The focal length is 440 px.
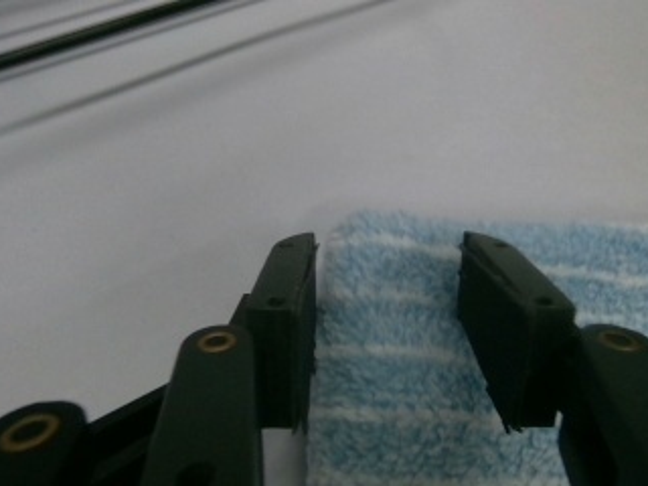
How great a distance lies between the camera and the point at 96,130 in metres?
0.14

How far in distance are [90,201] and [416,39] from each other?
13.5 centimetres

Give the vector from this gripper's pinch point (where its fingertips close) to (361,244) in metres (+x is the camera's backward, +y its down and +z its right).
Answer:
(-0.001, -0.007, -0.005)

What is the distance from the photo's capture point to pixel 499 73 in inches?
6.83

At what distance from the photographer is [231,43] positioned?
166mm

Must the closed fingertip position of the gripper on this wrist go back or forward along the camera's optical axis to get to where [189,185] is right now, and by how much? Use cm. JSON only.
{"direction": "forward", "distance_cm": 2.7}

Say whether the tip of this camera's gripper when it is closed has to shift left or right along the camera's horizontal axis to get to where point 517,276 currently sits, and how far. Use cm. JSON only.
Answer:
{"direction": "right", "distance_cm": 2.2}

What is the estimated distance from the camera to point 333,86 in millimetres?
163

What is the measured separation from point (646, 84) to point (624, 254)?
0.354 feet

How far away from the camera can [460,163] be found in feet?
0.51

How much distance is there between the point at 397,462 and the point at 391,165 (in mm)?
96

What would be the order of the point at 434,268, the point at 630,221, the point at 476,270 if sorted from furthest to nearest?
the point at 630,221 > the point at 434,268 > the point at 476,270

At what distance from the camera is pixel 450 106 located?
6.46 inches

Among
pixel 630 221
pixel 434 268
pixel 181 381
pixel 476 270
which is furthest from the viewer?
pixel 630 221

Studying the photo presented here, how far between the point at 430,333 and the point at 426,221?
0.04 m

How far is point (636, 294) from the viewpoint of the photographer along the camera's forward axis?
115 millimetres

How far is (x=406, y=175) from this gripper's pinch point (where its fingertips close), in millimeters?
50

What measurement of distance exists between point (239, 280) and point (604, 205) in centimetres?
12.9

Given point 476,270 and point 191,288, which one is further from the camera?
point 191,288

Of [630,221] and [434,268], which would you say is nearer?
[434,268]

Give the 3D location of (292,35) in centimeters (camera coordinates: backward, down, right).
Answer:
(-17.1, -8.1, -1.2)

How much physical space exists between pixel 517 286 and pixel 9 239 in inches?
5.30

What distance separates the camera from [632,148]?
16.4cm

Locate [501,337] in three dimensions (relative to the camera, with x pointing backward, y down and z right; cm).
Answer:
(-8.0, 1.7, 3.3)

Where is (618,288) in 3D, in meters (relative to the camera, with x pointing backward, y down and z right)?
(-0.116, 0.012, 0.080)

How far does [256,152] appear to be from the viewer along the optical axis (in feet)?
0.48
